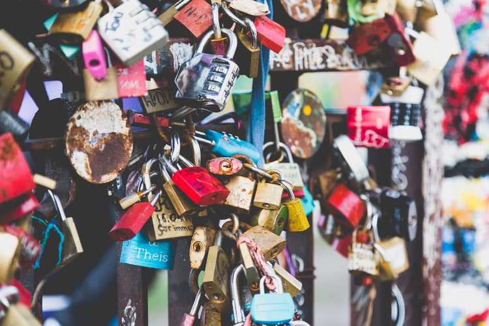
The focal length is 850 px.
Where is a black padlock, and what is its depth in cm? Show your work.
Pixel: (397, 215)
Edge pixels: (390, 188), (405, 239)
Size in the image = √((405 − 390)² + (239 − 188)²) = 53 px
Actual size ≈ 5.6 cm
Distance = focal length × actual size / size in the image = 850 × 5.6 / 53 = 89.8 cm
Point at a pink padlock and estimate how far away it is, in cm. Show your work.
Pixel: (94, 56)
Edge pixels: (90, 32), (99, 80)
Size in the image = √((99 − 90)² + (80 − 32)²) = 49 px
Actual size ≈ 3.7 cm
Distance = focal length × actual size / size in the image = 850 × 3.7 / 49 = 64.2 cm
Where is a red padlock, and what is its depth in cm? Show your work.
Pixel: (197, 183)
Edge pixels: (160, 158), (225, 199)
Size in the image = √((225 − 160)² + (199 − 158)²) = 77 px
Actual size ≈ 6.4 cm
Distance = focal length × actual size / size in the image = 850 × 6.4 / 77 = 70.6 cm
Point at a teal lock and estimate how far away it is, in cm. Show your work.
Pixel: (228, 145)
Edge pixels: (195, 133), (259, 154)
Size in the image = √((259 − 195)² + (154 − 133)²) = 67 px
Actual size ≈ 6.0 cm
Distance = focal length × actual size / size in the image = 850 × 6.0 / 67 = 76.1 cm
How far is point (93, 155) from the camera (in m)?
0.716
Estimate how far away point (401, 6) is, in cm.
88.1
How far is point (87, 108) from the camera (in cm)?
71.1
